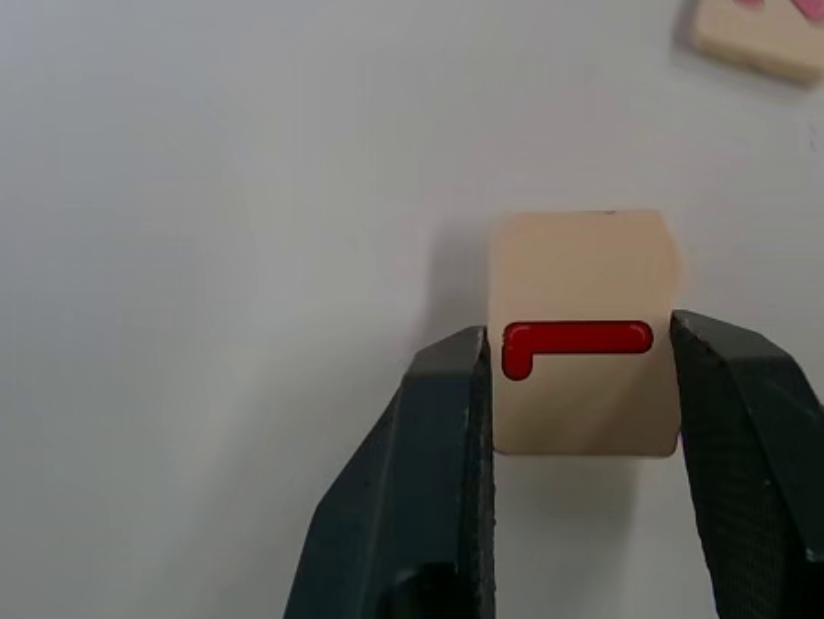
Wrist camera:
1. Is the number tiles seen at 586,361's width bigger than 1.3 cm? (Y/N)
Y.
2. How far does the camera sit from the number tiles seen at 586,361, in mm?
98 mm.
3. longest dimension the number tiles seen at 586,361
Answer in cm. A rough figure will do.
3 cm.
